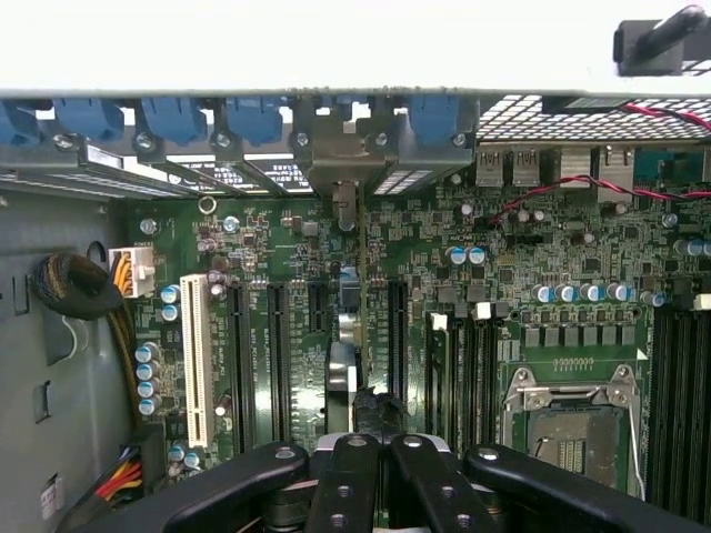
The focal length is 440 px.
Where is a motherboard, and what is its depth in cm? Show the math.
Position in the image: (502, 327)
Endpoints: (136, 316), (663, 336)
Span in the image = sqrt((663 - 136)^2 + (336 - 316)^2) = 527 px
Physical span: about 27.8 cm
Distance from the camera = focal length * physical span / span in the image = 440 * 27.8 / 527 = 23.2 cm
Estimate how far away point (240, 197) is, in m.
0.22
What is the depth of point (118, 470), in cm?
19.7
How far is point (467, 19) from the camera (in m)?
0.07
